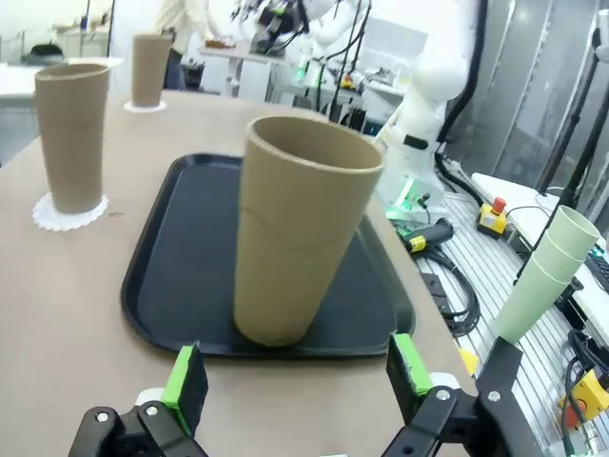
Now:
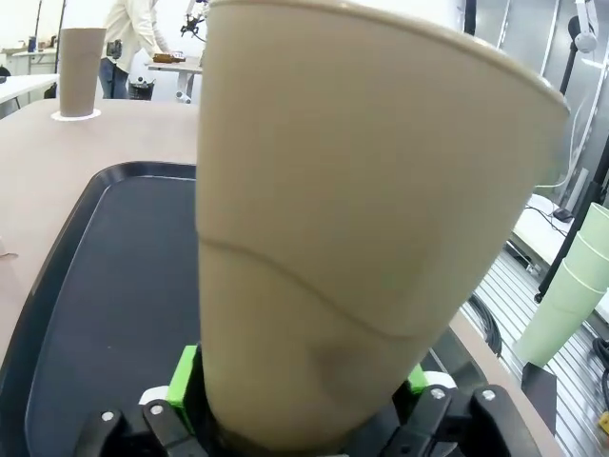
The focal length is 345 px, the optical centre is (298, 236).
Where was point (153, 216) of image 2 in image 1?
[214, 194]
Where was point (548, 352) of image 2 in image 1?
[517, 330]
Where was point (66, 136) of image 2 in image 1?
[139, 126]
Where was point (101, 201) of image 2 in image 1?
[177, 181]
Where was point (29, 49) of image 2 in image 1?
[81, 27]
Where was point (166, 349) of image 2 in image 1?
[221, 270]
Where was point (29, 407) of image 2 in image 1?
[141, 294]
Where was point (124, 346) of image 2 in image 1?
[198, 266]
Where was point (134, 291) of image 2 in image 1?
[204, 239]
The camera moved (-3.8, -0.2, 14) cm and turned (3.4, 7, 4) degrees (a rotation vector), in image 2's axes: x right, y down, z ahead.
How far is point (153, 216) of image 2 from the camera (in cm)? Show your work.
Same point in image 1: (214, 194)
Lens distortion: too large to triangulate
Depth ≈ 27.9 cm
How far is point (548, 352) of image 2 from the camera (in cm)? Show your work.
Same point in image 1: (517, 330)
Lens distortion: too large to triangulate
Depth ≈ 38.5 cm
